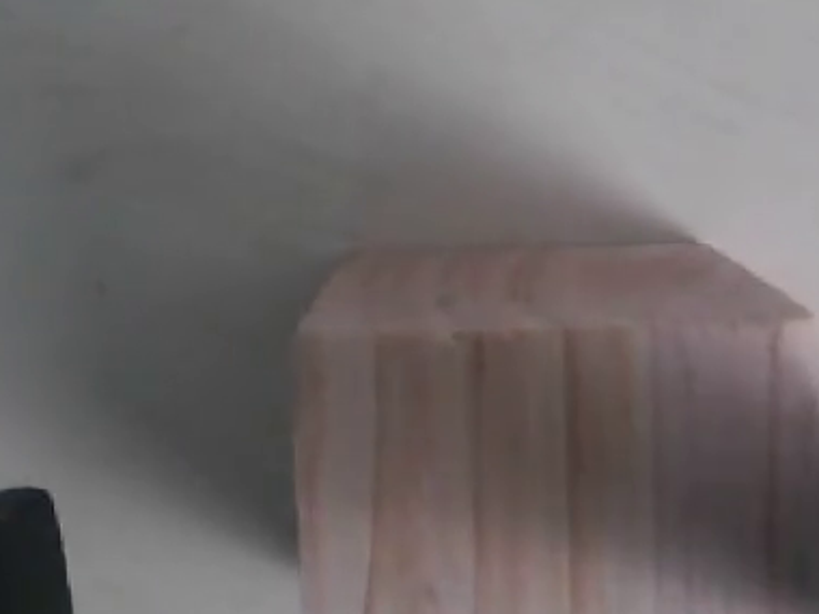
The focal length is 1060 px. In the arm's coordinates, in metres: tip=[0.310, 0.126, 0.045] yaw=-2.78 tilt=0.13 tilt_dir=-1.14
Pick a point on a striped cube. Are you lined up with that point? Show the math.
Striped cube: at (557, 494)
Spot straight below the gripper: (480, 544)
Error right in the image ≈ 0.009 m
Error up in the image ≈ 0.006 m
Image right, in the arm's axes = (cos(yaw), sin(yaw)) = (cos(-2.78), sin(-2.78)) = (-0.935, -0.354)
Image up, in the arm's axes = (-sin(yaw), cos(yaw)) = (0.354, -0.935)
Move = error right × image right + error up × image up = 0.009 × (-0.935, -0.354) + 0.006 × (0.354, -0.935) = (-0.006, -0.009) m
Target = tip + move = (0.310, 0.126) + (-0.006, -0.009) = (0.304, 0.117) m
Distance to move = √((-0.006)² + (-0.009)²) = 0.011 m
Lined up (within 0.02 m)? 0.011 < 0.02, so yes
